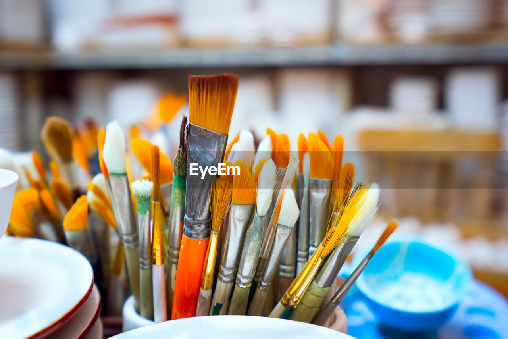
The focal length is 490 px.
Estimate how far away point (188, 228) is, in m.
0.264
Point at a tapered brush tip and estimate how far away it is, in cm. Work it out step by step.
Pixel: (212, 101)
Opposite edges: (210, 130), (214, 75)
Size in pixels = √((214 - 210)² + (130 - 75)²) = 55 px
Real size ≈ 2.8 cm
Depth = focal length · real size / size in pixels = 490 · 2.8 / 55 = 24.9 cm
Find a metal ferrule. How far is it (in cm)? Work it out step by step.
Pixel: (197, 186)
Opposite edges: (194, 239), (206, 128)
Size in pixels = √((206 - 194)² + (239 - 128)²) = 112 px
Real size ≈ 5.8 cm
Depth = focal length · real size / size in pixels = 490 · 5.8 / 112 = 25.4 cm
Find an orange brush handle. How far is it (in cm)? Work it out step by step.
Pixel: (188, 277)
Opposite edges: (181, 317), (194, 240)
Size in pixels = √((194 - 181)² + (317 - 240)²) = 78 px
Real size ≈ 4.3 cm
Depth = focal length · real size / size in pixels = 490 · 4.3 / 78 = 27.0 cm
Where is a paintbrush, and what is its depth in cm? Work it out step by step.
Pixel: (197, 190)
Opposite edges: (183, 316), (216, 76)
Size in pixels = √((216 - 183)² + (316 - 76)²) = 242 px
Real size ≈ 12.6 cm
Depth = focal length · real size / size in pixels = 490 · 12.6 / 242 = 25.5 cm
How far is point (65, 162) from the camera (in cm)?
35.8
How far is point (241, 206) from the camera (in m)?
0.257
